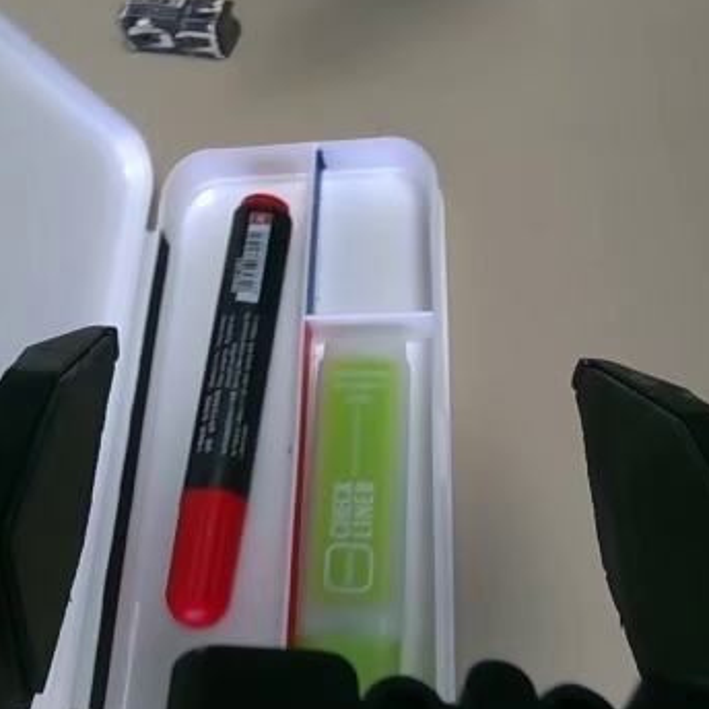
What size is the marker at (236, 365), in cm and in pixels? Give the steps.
Actual span ≈ 12.3 cm
Edges: (192, 627), (265, 194)
Apparent span = √((265 − 192)² + (627 − 194)²) = 439 px
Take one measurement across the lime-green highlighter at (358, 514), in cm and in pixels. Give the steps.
Actual span ≈ 2.4 cm
Edges: (306, 511), (405, 517)
Apparent span = √((405 − 306)² + (517 − 511)²) = 99 px
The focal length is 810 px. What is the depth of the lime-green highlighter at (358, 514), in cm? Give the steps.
Distance from the camera = focal length × actual span / apparent span = 810 × 2.4 / 99 = 19.6 cm
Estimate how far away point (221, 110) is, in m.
0.283
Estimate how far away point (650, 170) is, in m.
0.241
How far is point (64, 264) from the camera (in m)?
0.220
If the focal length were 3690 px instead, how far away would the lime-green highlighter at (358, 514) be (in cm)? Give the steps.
Distance from the camera = focal length × actual span / apparent span = 3690 × 2.4 / 99 = 89.5 cm
